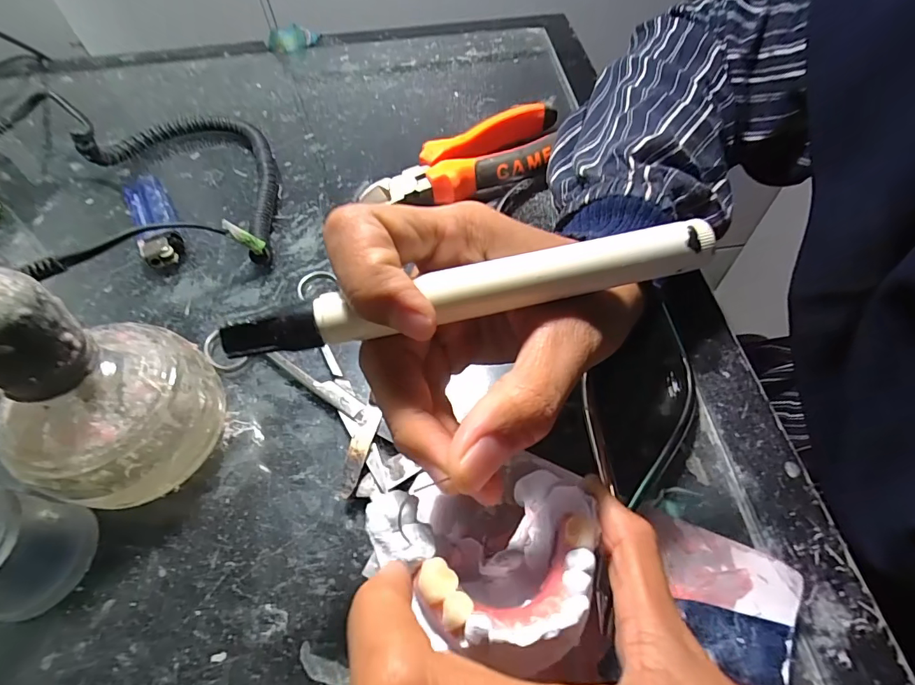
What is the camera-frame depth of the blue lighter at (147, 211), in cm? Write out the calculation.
Edge pixels: (141, 175), (167, 267)
True span parallel to the image plane ≈ 6.3 cm
Span in the image = sqrt((167 - 141)^2 + (267 - 175)^2) = 96 px
Focal length ≈ 450 px
Depth = focal length * true span / span in the image = 450 * 6.3 / 96 = 29.5 cm
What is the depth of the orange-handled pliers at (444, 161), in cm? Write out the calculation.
Edge pixels: (356, 201), (557, 120)
True span parallel to the image plane ≈ 14.3 cm
Span in the image = sqrt((557 - 356)^2 + (201 - 120)^2) = 217 px
Depth = focal length * true span / span in the image = 450 * 14.3 / 217 = 29.7 cm
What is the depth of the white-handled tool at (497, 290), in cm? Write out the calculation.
Edge pixels: (220, 342), (714, 240)
True span parallel to the image plane ≈ 14.7 cm
Span in the image = sqrt((714 - 220)^2 + (342 - 240)^2) = 504 px
Depth = focal length * true span / span in the image = 450 * 14.7 / 504 = 13.1 cm
